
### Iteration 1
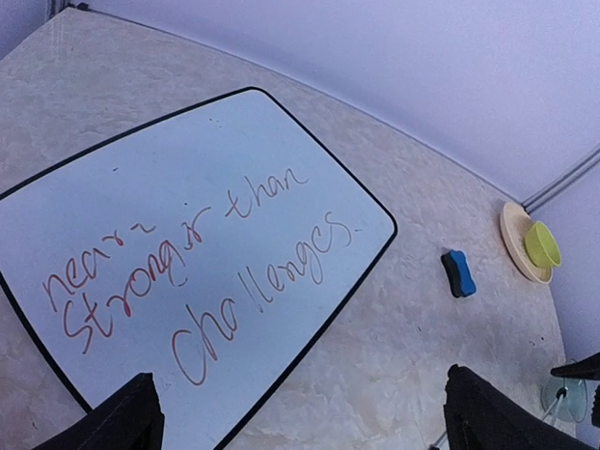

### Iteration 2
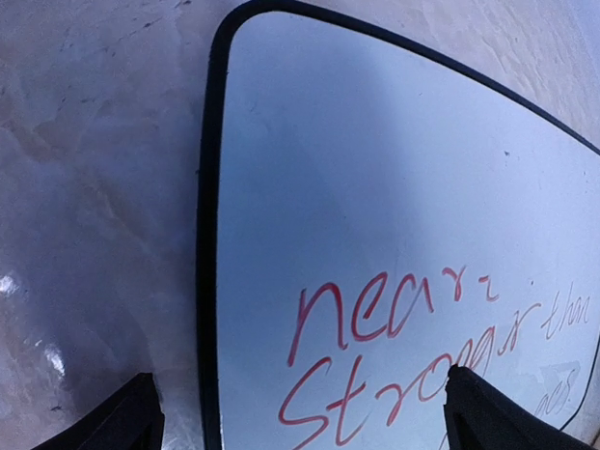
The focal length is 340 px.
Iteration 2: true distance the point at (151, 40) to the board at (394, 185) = 103 millimetres

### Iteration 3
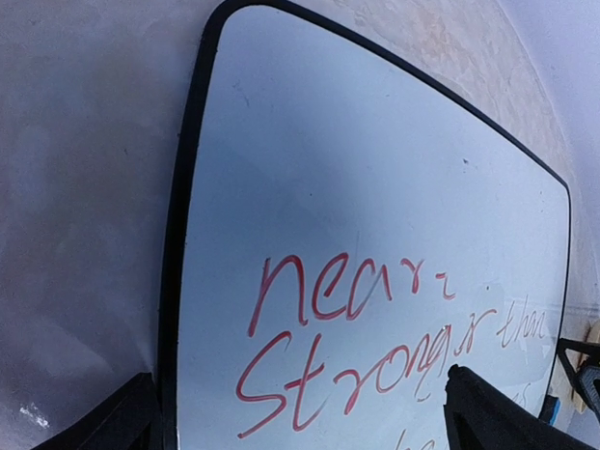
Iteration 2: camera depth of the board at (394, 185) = 130 millimetres
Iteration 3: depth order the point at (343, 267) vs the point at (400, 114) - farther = the point at (400, 114)
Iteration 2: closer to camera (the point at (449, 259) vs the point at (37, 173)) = the point at (37, 173)
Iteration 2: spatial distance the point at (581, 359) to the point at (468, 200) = 274 millimetres
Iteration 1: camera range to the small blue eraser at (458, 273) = 450 millimetres
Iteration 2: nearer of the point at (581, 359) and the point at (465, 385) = the point at (465, 385)
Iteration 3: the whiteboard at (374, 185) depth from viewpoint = 143 millimetres
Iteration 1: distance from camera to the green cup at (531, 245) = 612 millimetres
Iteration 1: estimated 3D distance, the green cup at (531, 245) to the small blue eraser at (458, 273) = 314 millimetres
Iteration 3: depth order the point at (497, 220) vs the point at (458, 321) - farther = the point at (497, 220)
